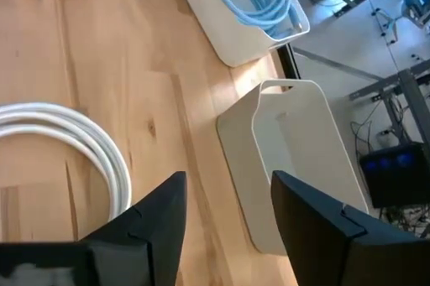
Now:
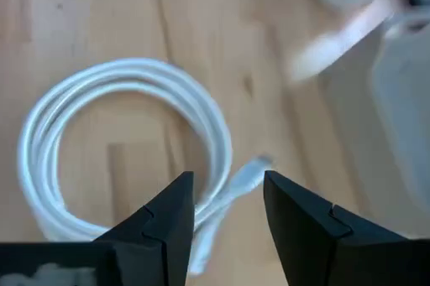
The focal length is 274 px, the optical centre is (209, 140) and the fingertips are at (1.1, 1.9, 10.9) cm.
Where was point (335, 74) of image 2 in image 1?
[228, 121]
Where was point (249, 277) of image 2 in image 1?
out of view
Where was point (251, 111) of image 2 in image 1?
[153, 152]
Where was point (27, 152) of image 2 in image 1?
out of view
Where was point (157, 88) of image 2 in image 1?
[60, 131]
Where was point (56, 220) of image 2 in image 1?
out of view
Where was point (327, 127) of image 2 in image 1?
[220, 166]
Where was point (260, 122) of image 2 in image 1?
[161, 161]
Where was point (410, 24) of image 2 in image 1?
[281, 85]
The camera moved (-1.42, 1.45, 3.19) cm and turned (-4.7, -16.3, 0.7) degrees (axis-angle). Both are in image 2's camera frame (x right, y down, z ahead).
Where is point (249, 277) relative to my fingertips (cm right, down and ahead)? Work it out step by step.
Same point in image 1: out of view, so can't triangulate
Estimated depth ≈ 20.9 cm
Right of the camera = (x - centre x) * depth / focal length = (249 - 209) * 20.9 / 274 = 3.1 cm
Down from the camera = (y - centre y) * depth / focal length = (277 - 140) * 20.9 / 274 = 10.4 cm
From the fingertips = (right, down, depth) - fingertips = (3.1, 10.4, 20.9) - (1.1, 1.9, 10.9) = (2.0, 8.5, 10.0) cm
Between the fingers? no
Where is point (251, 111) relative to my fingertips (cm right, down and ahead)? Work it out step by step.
Same point in image 1: (153, 152)
Lens distortion: small
Without the rotation = (153, 152) rotated by (4.7, 16.3, -0.7) degrees = (232, 130)
Parallax in x = 232 - 251 = -19 px
Pixels from centre = 232 - 209 = 23 px
Depth = (focal length * move right - pixels from centre * move ahead) / parallax = (274 * (-1.42) - 23 * 3.19) / (-19) = (-389.08 - 73.37) / (-19) = -462.45 / (-19) = 24.3 cm
Right of the camera = (x - centre x) * depth / focal length = (251 - 209) * 24.3 / 274 = 3.7 cm
Down from the camera = (y - centre y) * depth / focal length = (111 - 140) * 24.3 / 274 = -2.6 cm
From the fingertips = (right, down, depth) - fingertips = (3.7, -2.6, 24.3) - (1.1, 1.9, 10.9) = (2.6, -4.5, 13.4) cm
Between the fingers? no
